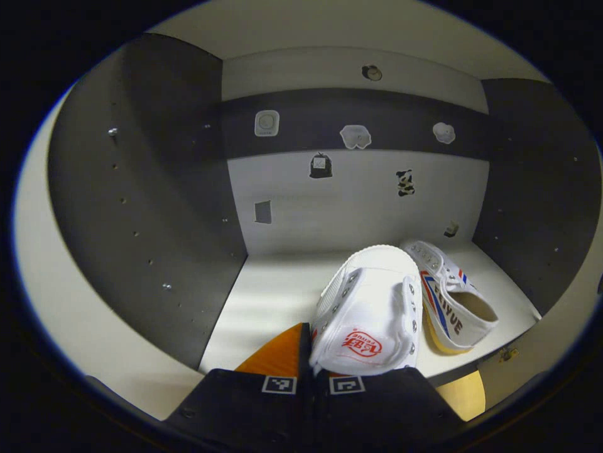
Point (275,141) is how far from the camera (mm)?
282 mm.
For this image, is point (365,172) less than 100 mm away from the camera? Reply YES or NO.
NO.
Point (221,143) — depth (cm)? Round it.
27 cm.
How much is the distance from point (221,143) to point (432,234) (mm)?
421 mm.
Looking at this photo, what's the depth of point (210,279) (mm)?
235 mm.
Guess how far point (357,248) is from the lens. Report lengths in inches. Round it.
14 in.
